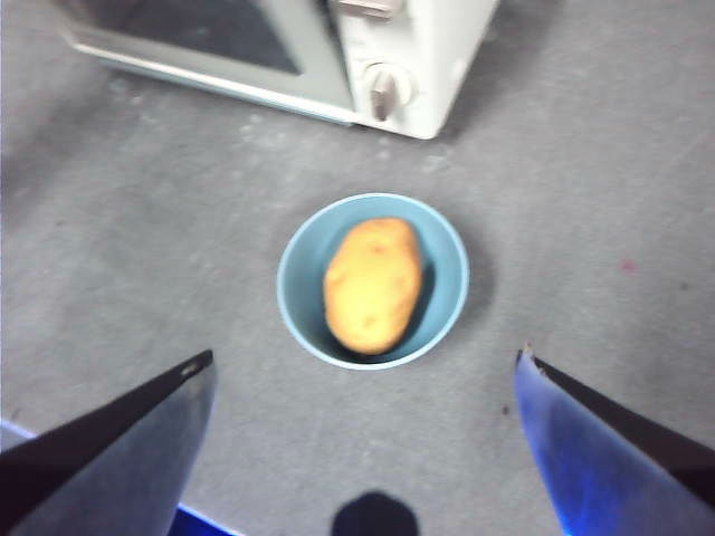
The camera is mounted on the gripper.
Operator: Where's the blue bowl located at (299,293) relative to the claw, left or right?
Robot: I'd say left.
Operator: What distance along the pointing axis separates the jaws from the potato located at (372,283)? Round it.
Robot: 18 cm.
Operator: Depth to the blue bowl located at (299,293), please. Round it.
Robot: It's 34 cm away.
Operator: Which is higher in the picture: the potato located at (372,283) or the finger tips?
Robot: The potato located at (372,283) is higher in the picture.
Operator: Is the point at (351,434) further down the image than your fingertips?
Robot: Yep.
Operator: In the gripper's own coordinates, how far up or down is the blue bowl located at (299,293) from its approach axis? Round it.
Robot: The gripper should go 7 cm down.
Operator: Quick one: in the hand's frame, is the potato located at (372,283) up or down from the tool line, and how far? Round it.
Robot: Move 5 cm down.
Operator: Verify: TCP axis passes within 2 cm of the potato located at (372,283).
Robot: Nope
